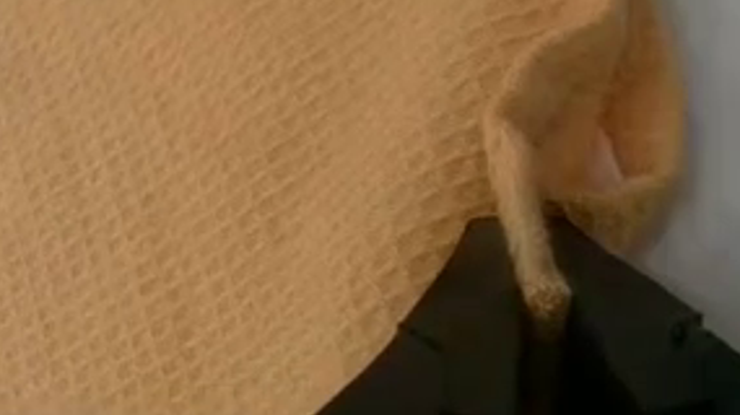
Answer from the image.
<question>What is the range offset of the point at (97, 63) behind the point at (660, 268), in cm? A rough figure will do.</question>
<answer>4 cm</answer>
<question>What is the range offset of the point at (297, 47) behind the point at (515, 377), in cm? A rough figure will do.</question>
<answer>7 cm</answer>
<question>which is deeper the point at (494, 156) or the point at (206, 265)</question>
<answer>The point at (206, 265)</answer>
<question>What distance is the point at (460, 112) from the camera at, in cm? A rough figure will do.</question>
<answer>12 cm</answer>
